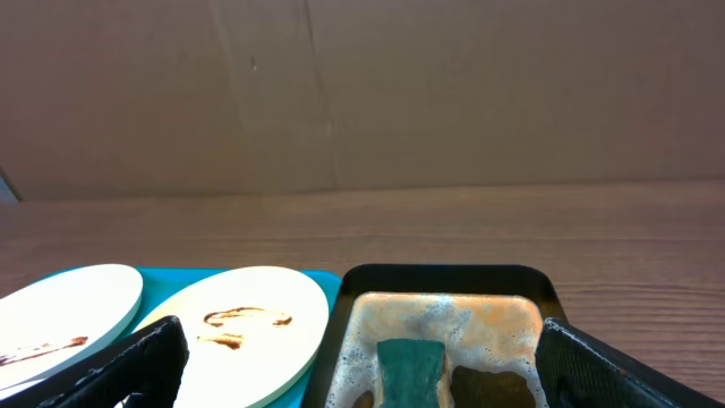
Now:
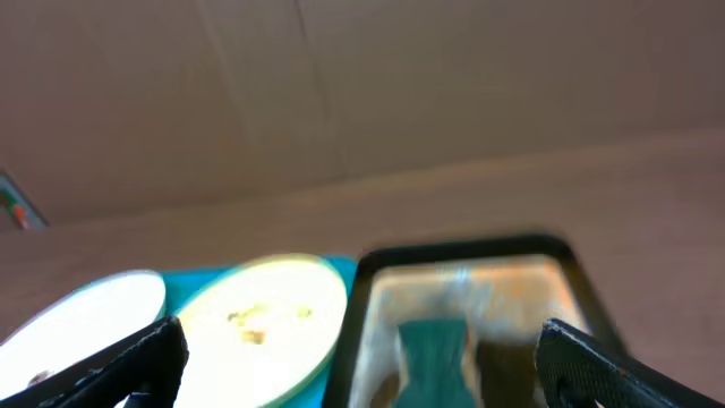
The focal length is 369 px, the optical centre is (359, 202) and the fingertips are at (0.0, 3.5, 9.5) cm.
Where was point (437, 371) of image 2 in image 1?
[413, 391]
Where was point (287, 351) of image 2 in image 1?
[264, 359]
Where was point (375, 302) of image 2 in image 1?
[356, 317]
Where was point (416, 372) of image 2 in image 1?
[392, 391]
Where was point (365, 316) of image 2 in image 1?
[345, 331]
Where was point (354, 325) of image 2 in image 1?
[334, 339]
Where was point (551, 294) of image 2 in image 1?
[527, 326]
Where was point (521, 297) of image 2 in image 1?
[499, 326]
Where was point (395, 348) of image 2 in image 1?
[373, 366]
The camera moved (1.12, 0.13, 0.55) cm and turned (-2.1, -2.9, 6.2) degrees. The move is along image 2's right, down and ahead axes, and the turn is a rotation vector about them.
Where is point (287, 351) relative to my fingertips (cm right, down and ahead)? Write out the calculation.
Same point in image 1: (264, 359)
Lens distortion: small
With the camera's turn undone = (264, 359) rotated by (2.1, 2.9, -6.2) degrees = (301, 350)
Disparity in x = 301 − 287 = 14 px
Pixels from centre = 301 − 359 = -58 px
Depth = (focal length × move right − pixels from centre × move ahead) / disparity = (369 × 1.12 − (-58) × 0.55) / 14 = (413.28 − (-31.9)) / 14 = 445.18 / 14 = 31.8 cm
Right of the camera ≈ -6.2 cm
Down from the camera ≈ 13.0 cm
From the fingertips = (right, down, depth) − fingertips = (-6.2, 13.0, 31.8) − (0.0, 3.5, 9.5) = (-6.2, 9.5, 22.3) cm
Between the fingers? no
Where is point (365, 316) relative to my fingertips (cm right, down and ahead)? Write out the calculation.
Same point in image 1: (345, 331)
Lens distortion: small
With the camera's turn undone = (345, 331) rotated by (2.1, 2.9, -6.2) degrees = (377, 316)
Disparity in x = 377 − 365 = 12 px
Pixels from centre = 377 − 359 = 18 px
Depth = (focal length × move right − pixels from centre × move ahead) / disparity = (369 × 1.12 − 18 × 0.55) / 12 = (413.28 − 9.9) / 12 = 403.38 / 12 = 33.6 cm
Right of the camera = (x − centre x) × depth / focal length = (365 − 359) × 33.6 / 369 = 0.5 cm
Down from the camera = (y − centre y) × depth / focal length = (316 − 202) × 33.6 / 369 = 10.4 cm
From the fingertips = (right, down, depth) − fingertips = (0.5, 10.4, 33.6) − (0.0, 3.5, 9.5) = (0.5, 6.9, 24.1) cm
Between the fingers? no
